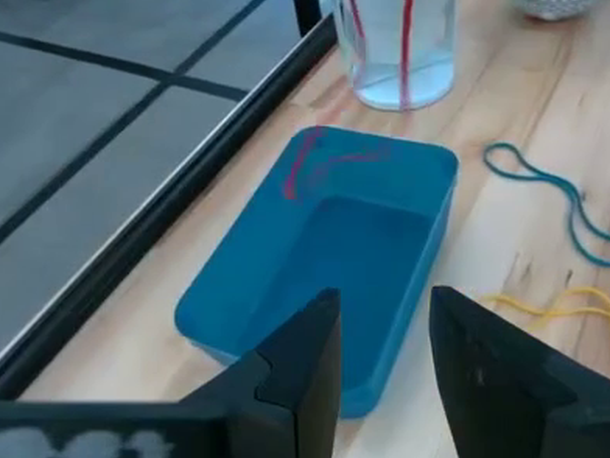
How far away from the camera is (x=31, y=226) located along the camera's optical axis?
1813mm

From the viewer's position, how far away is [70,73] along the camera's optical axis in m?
2.448

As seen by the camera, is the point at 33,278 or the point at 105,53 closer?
the point at 33,278

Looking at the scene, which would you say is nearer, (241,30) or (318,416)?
(318,416)

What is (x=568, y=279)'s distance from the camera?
33.1 centimetres

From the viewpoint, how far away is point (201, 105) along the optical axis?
206.0 centimetres

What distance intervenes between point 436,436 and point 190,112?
192.2 centimetres

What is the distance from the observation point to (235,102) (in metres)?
2.023

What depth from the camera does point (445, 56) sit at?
0.479m

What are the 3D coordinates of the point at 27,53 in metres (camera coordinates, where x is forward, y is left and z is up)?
(2.666, 1.413, 0.897)

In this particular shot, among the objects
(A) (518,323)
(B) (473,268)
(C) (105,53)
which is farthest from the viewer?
(C) (105,53)

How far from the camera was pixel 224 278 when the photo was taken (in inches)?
13.32

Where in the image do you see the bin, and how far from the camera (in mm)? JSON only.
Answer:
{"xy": [327, 264], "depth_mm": 381}

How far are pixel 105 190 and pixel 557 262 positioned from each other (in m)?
1.757

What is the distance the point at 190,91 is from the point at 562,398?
2227 millimetres

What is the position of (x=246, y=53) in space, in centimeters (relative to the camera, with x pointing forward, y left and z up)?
(223.4, 25.2, 77.1)

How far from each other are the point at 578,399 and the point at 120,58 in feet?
8.784

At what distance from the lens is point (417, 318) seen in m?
0.339
